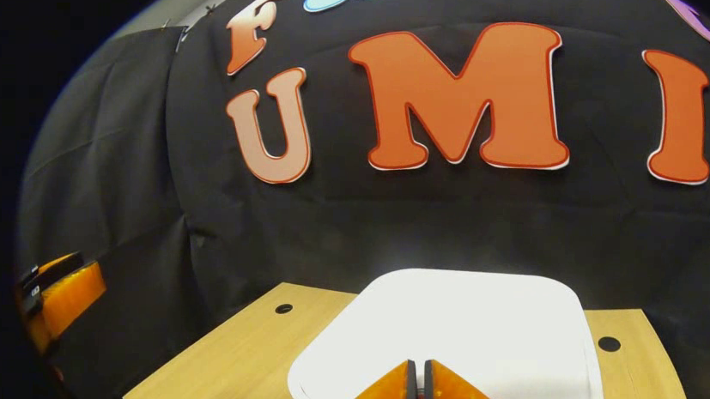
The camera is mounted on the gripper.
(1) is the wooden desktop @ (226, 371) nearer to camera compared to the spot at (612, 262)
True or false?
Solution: false
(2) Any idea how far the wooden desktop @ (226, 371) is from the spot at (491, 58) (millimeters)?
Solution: approximately 814 mm
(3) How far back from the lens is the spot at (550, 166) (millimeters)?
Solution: approximately 349 mm
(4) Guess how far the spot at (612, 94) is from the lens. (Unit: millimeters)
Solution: approximately 253 mm
